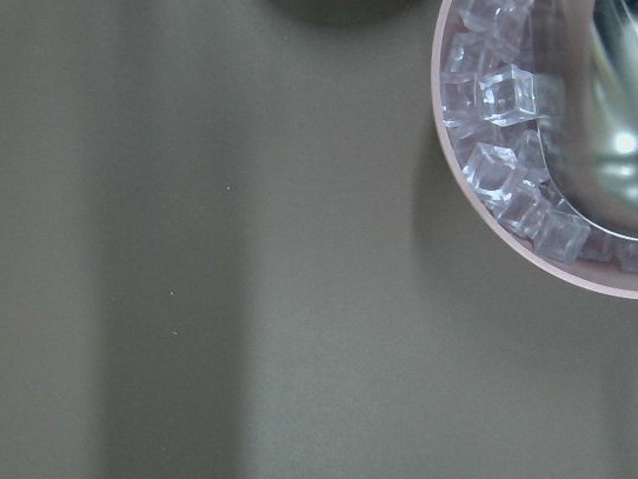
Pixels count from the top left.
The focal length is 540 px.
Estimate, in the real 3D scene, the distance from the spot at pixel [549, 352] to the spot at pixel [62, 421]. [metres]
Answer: 0.310 m
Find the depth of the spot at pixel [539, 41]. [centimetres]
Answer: 27.4 cm
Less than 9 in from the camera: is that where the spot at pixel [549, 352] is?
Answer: No
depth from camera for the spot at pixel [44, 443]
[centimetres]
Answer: 35.3 cm
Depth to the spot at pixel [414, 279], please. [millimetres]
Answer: 339 mm
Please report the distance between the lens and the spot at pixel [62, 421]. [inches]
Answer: 13.8 in
